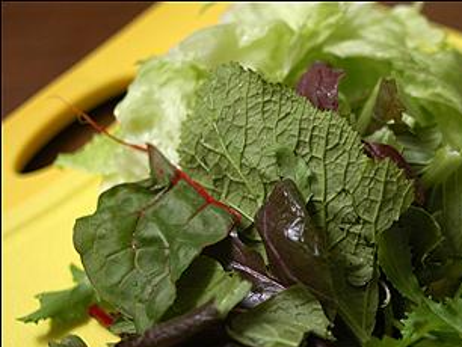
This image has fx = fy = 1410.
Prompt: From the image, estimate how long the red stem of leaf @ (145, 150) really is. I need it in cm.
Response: 9.7

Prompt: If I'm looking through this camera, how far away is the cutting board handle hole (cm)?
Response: 69.2

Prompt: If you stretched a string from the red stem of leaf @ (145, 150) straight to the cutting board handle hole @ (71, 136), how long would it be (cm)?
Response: 11.1

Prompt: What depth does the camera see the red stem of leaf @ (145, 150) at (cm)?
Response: 59.5

